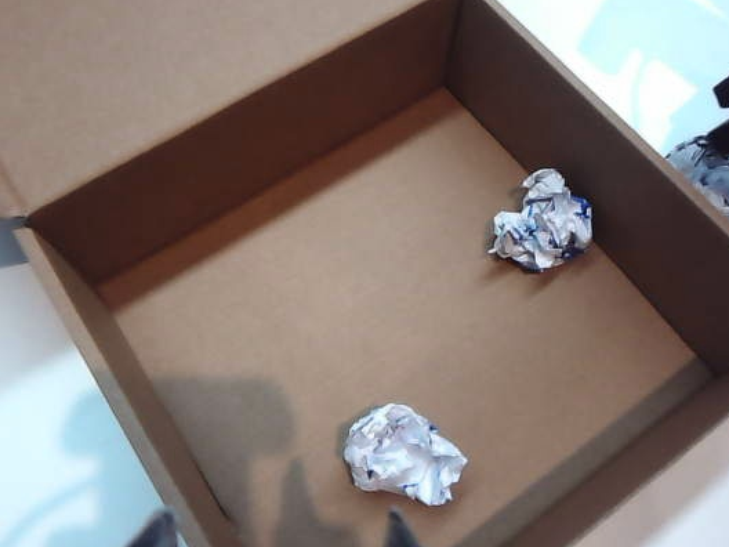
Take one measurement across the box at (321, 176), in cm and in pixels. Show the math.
Physical span ~ 20.6 cm
Endpoints: (93, 371), (510, 17)
Span in pixels = sqrt((510 - 93)**2 + (371 - 17)**2) = 547 px
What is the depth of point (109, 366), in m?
0.202
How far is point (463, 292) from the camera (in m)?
0.272
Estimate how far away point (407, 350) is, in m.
0.262
